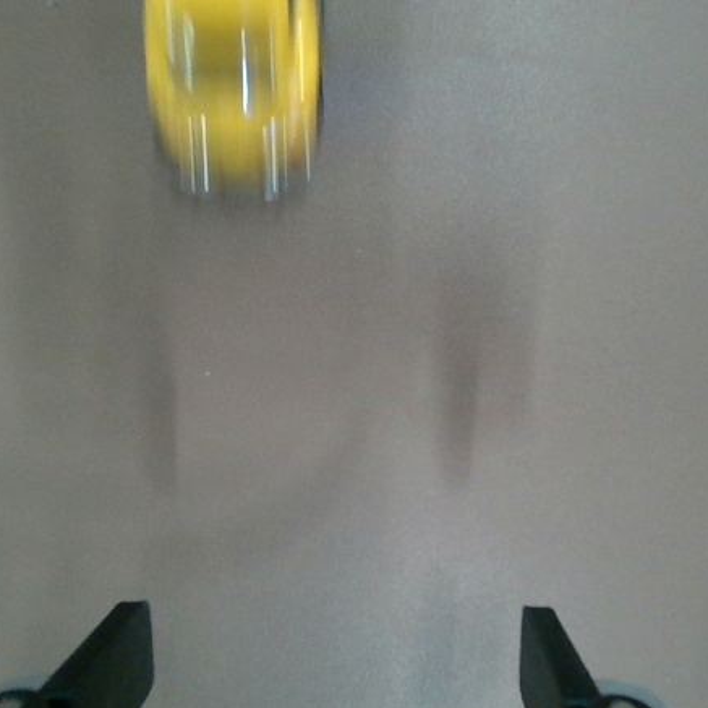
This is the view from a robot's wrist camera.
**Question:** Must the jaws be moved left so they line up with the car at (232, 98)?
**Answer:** yes

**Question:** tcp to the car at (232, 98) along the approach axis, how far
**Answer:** 1.1in

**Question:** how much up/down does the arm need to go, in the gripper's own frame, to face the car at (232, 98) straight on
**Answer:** up 5.5in

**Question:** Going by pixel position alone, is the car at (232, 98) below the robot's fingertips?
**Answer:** no

